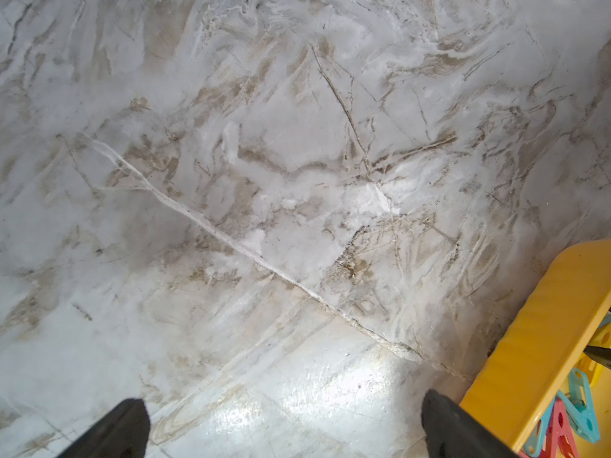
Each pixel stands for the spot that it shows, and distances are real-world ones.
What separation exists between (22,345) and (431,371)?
0.31 metres

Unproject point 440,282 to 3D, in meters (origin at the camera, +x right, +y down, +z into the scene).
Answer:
(0.110, 0.042, 0.244)

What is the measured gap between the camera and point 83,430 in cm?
18.8

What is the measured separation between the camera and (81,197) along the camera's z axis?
0.651ft

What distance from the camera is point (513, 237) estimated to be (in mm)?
259

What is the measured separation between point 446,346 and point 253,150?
21.6cm

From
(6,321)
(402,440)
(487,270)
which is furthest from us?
(487,270)

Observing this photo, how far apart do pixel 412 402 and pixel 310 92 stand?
247 millimetres

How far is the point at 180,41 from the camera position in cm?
21.8

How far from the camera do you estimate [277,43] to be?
0.758 ft

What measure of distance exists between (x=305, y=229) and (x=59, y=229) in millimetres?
178

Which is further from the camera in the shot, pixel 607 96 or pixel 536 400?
pixel 607 96

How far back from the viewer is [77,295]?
7.62 inches

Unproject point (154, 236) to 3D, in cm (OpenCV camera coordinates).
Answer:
(-11.2, 0.5, 20.6)

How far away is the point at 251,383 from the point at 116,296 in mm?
116

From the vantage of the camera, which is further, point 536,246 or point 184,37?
point 536,246

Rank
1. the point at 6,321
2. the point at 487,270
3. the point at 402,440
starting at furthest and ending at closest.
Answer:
the point at 487,270
the point at 402,440
the point at 6,321

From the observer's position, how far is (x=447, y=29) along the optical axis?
0.26 metres

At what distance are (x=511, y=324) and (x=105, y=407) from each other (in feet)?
1.07

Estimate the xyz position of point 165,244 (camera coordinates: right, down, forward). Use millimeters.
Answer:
(-104, 11, 207)

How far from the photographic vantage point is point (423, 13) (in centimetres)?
25.5

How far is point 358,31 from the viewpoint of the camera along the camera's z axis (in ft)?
0.80

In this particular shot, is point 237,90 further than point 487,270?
No
